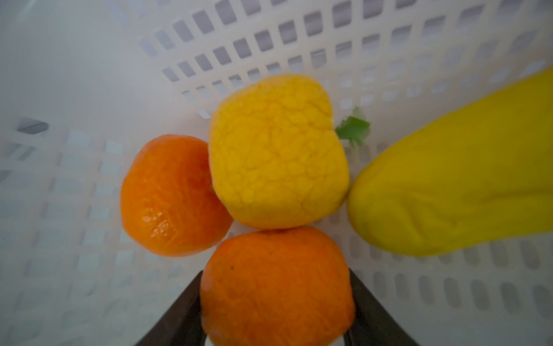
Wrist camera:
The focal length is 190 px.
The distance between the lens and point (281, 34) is 8.0cm.
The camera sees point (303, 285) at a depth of 6.5cm.
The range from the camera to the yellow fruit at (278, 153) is 6.5cm.
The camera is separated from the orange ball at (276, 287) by 6.4cm.
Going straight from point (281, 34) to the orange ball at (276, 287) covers 9.0cm.
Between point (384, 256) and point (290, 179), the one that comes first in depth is point (290, 179).
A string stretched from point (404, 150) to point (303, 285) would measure 5.4cm.
